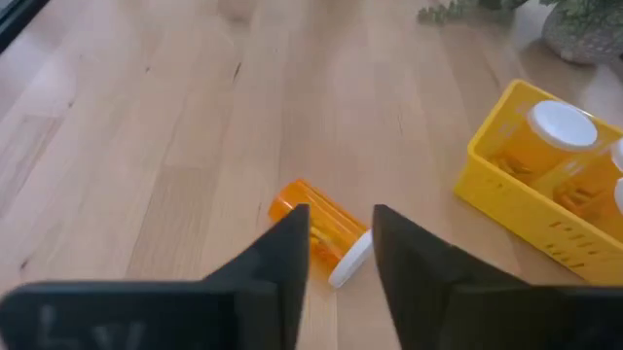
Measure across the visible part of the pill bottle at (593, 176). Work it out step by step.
Real size ≈ 2.9 cm
Edges: (585, 165), (609, 197)
Size in pixels = √((609 − 585)² + (197 − 165)²) = 40 px
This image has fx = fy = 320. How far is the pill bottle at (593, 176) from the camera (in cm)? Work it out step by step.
Distance = focal length × real size ÷ size in pixels = 320 × 2.9 ÷ 40 = 23.2 cm
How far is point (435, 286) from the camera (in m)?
0.062
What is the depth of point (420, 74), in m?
0.347
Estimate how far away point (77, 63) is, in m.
0.306
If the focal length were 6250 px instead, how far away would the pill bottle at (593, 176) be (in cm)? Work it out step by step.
Distance = focal length × real size ÷ size in pixels = 6250 × 2.9 ÷ 40 = 453.1 cm
